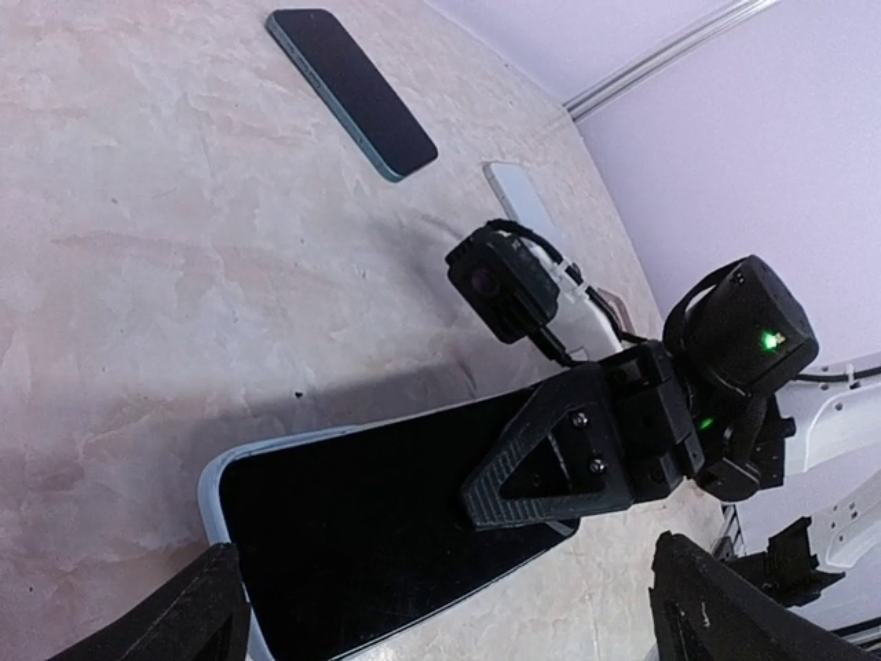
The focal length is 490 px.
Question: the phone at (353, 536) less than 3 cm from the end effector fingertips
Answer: nope

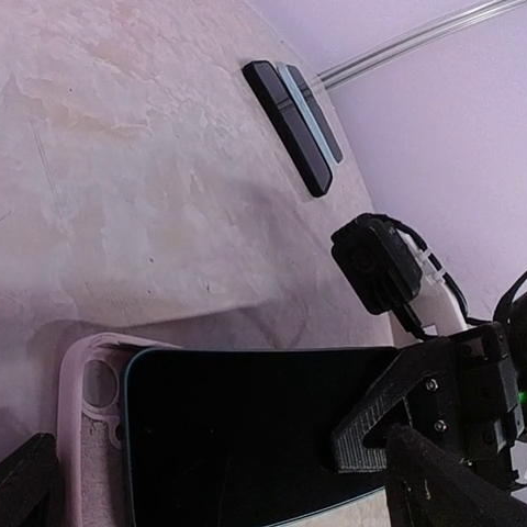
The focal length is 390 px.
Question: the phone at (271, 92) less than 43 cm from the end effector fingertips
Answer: yep

